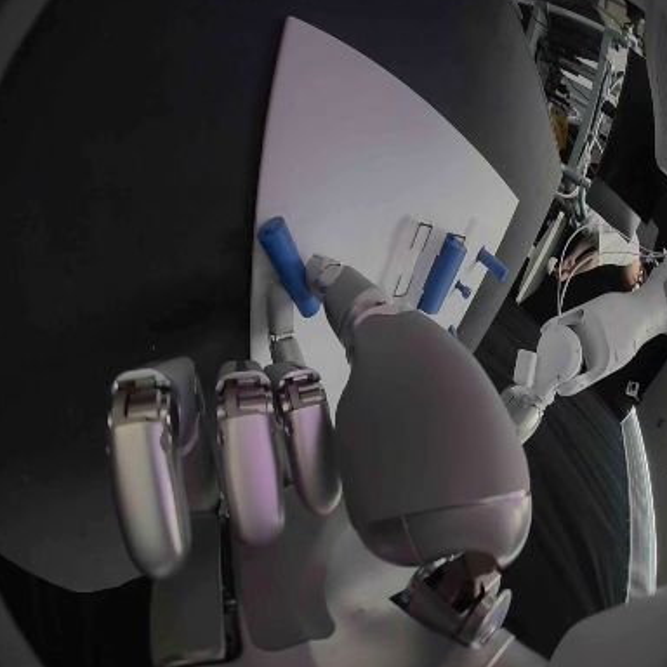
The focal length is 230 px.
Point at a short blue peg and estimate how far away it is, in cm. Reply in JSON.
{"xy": [289, 263], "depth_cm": 11.5}
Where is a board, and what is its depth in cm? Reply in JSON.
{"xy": [389, 150], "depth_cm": 12.4}
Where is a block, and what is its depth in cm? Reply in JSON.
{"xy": [442, 275], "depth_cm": 19.2}
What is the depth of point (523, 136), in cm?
21.1
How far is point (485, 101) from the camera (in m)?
0.14
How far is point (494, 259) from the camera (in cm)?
25.8
